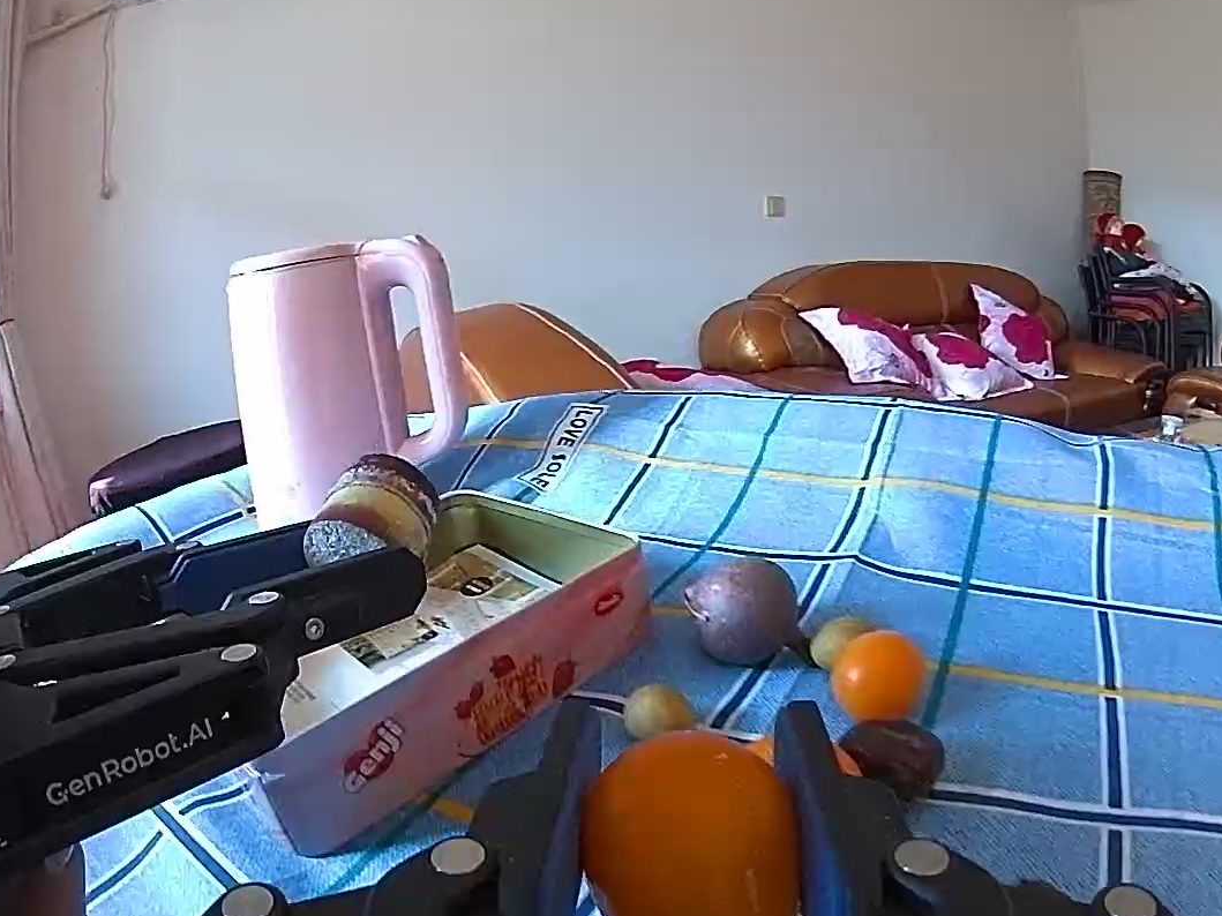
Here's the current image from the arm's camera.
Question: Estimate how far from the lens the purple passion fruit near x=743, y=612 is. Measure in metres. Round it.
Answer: I'd say 0.29 metres.

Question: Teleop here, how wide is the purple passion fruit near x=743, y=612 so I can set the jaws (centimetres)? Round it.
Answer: 5 centimetres or so.

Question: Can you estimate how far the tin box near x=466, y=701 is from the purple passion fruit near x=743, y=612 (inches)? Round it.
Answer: Around 5 inches, point to point.

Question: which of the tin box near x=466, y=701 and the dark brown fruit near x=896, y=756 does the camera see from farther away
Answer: Probably the tin box.

